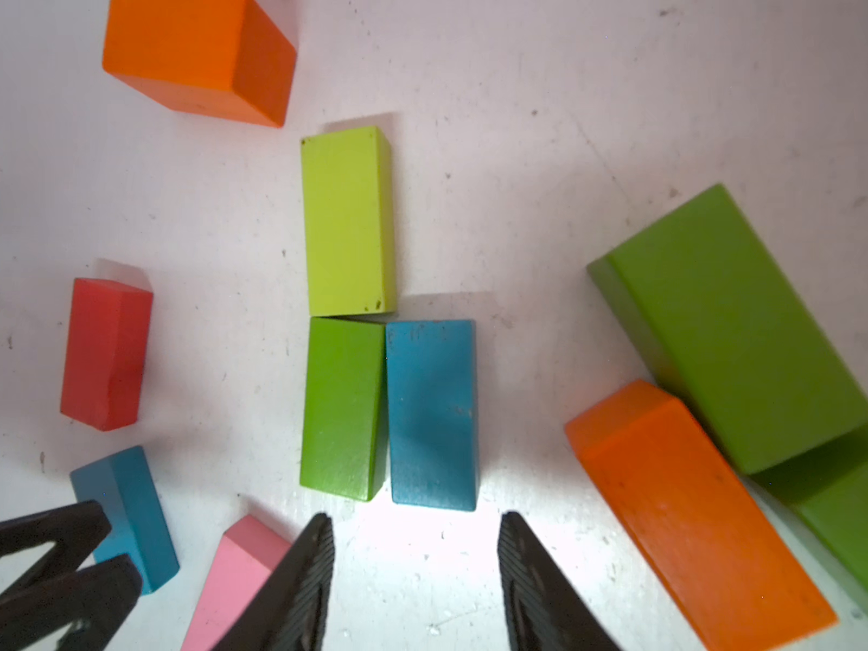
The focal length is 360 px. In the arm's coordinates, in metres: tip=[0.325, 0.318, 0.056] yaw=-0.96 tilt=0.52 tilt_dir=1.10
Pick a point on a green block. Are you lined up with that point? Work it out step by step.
Green block: pixel (732, 344)
Spot straight below the gripper: (445, 482)
Error right in the picture ≈ 0.074 m
Error up in the picture ≈ 0.047 m
Picture right, in the arm's axes = (cos(yaw), sin(yaw)) = (cos(-0.96), sin(-0.96)) = (0.574, -0.819)
Picture up, in the arm's axes = (-sin(yaw), cos(yaw)) = (0.819, 0.574)
Move = error right × picture right + error up × picture up = 0.074 × (0.574, -0.819) + 0.047 × (0.819, 0.574) = (0.081, -0.034) m
New position = tip + move = (0.325, 0.318) + (0.081, -0.034) = (0.406, 0.284) m
Distance to move = √(0.081² + (-0.034)²) = 0.088 m
Lined up (within 0.02 m)? 0.088 ≥ 0.02, so no
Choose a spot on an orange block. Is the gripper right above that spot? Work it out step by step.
Orange block: pixel (746, 595)
Spot straight below the gripper: (445, 482)
Error right in the picture ≈ 0.079 m
Error up in the picture ≈ -0.010 m
Picture right, in the arm's axes = (cos(yaw), sin(yaw)) = (cos(-0.96), sin(-0.96)) = (0.574, -0.819)
Picture up, in the arm's axes = (-sin(yaw), cos(yaw)) = (0.819, 0.574)
Move = error right × picture right + error up × picture up = 0.079 × (0.574, -0.819) + (-0.010) × (0.819, 0.574) = (0.037, -0.070) m
New position = tip + move = (0.325, 0.318) + (0.037, -0.070) = (0.362, 0.248) m
Distance to move = √(0.037² + (-0.070)²) = 0.079 m
Lined up (within 0.02 m)? 0.079 ≥ 0.02, so no
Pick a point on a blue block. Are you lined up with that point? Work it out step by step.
Blue block: pixel (117, 482)
Spot straight below the gripper: (445, 482)
Error right in the picture ≈ -0.147 m
Error up in the picture ≈ -0.017 m
Picture right, in the arm's axes = (cos(yaw), sin(yaw)) = (cos(-0.96), sin(-0.96)) = (0.574, -0.819)
Picture up, in the arm's axes = (-sin(yaw), cos(yaw)) = (0.819, 0.574)
Move = error right × picture right + error up × picture up = -0.147 × (0.574, -0.819) + (-0.017) × (0.819, 0.574) = (-0.098, 0.111) m
New position = tip + move = (0.325, 0.318) + (-0.098, 0.111) = (0.227, 0.429) m
Distance to move = √((-0.098)² + 0.111²) = 0.148 m
Lined up (within 0.02 m)? 0.148 ≥ 0.02, so no
